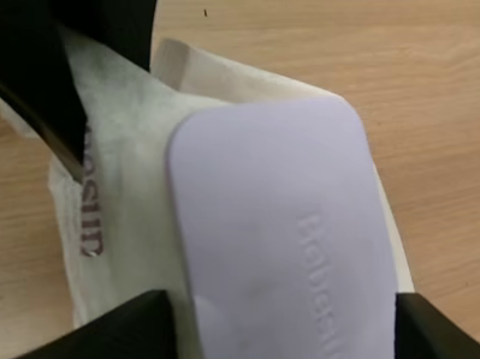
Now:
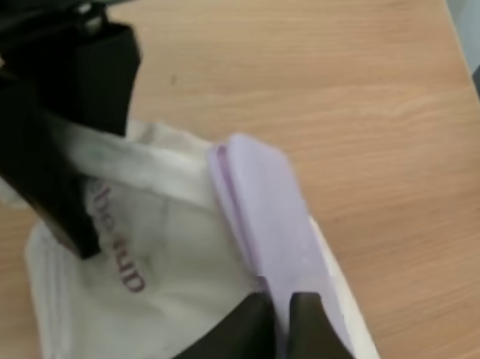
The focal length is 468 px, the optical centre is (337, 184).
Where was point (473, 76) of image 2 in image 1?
out of view
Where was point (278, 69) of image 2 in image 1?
[318, 4]
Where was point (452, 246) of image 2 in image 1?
out of view
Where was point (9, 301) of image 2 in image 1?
[34, 249]
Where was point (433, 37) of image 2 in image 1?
out of view
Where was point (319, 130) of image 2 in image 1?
[363, 73]
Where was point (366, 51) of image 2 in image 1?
out of view
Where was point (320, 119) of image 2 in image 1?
[365, 61]
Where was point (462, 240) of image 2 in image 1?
out of view
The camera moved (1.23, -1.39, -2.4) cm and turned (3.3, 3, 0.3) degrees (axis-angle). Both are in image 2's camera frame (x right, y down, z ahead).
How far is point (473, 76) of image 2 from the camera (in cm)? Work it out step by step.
Match in image 1: out of view, so can't triangulate
Estimated depth ≈ 38.9 cm
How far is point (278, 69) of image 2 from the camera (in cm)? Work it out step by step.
Match in image 1: (318, 4)
Lens distortion: small
Without the rotation = (318, 4) rotated by (-3.3, -3, -0.3) degrees = (293, 34)
Parallax in y = 34 − 69 = -35 px
Pixels from centre = 34 − 184 = -150 px
Depth = (focal length × move down − pixels from centre × move ahead) / parallax = (468 × (-1.39) − (-150) × (-2.4)) / (-35) = (-650.52 − 360) / (-35) = -1010.52 / (-35) = 28.9 cm
